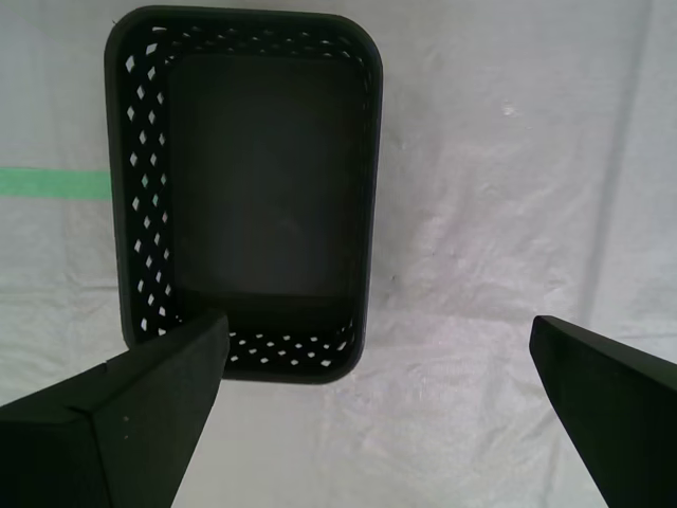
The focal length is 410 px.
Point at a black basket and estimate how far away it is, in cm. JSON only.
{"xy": [245, 111], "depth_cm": 25.5}
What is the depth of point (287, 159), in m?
0.261
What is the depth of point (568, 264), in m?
0.275
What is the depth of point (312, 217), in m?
0.270
